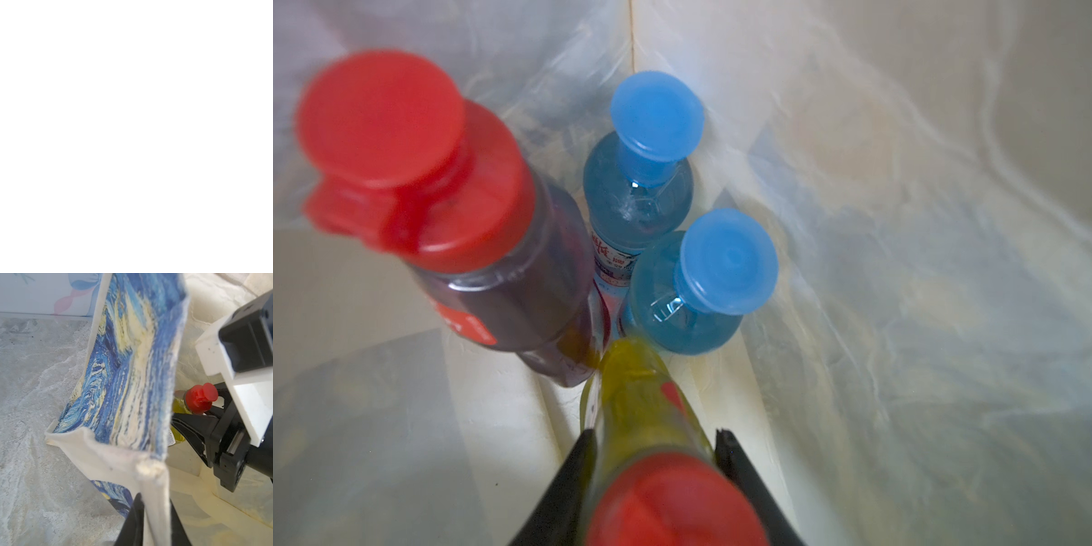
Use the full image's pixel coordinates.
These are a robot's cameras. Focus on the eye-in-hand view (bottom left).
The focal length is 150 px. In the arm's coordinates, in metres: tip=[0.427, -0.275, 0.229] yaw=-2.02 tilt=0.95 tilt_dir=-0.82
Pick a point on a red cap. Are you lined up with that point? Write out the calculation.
Red cap: at (200, 399)
Spot straight below the gripper: (99, 486)
Error right in the picture: about 0.069 m
Error up in the picture: about 0.088 m
Picture right, in the arm's axes = (cos(yaw), sin(yaw)) = (cos(-2.02), sin(-2.02)) = (-0.434, -0.901)
Picture up, in the arm's axes = (-sin(yaw), cos(yaw)) = (0.901, -0.434)
Move = error right * picture right + error up * picture up = 0.069 * (-0.434, -0.901) + 0.088 * (0.901, -0.434) = (0.049, -0.100) m
Goal = tip + move = (0.427, -0.275) + (0.049, -0.100) = (0.476, -0.375) m
Distance to move = sqrt(0.049^2 + (-0.100)^2) = 0.111 m
Lined up (within 0.02 m)? 0.111 >= 0.02, so no
